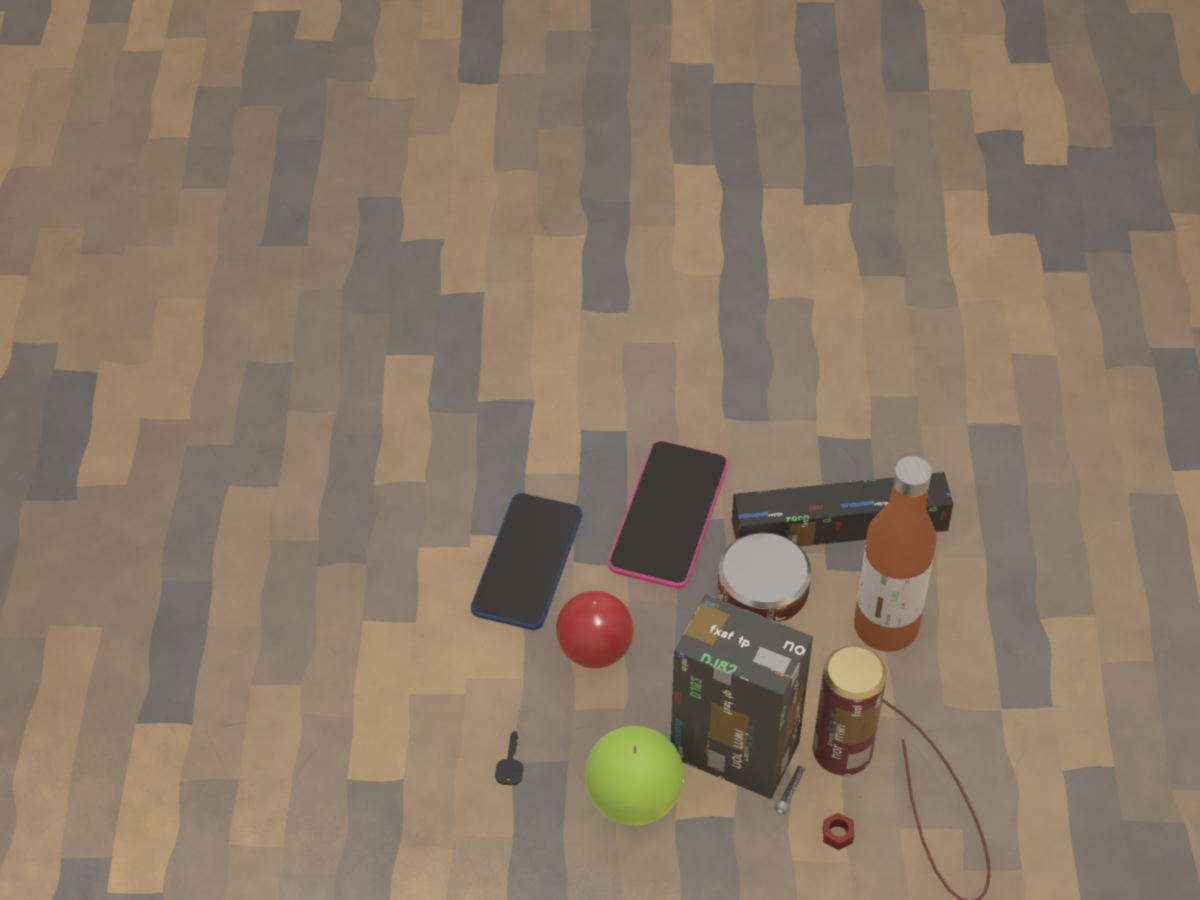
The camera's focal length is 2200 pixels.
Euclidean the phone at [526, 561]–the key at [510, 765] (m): 0.2
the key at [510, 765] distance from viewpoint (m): 1.9
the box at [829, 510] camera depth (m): 2.0
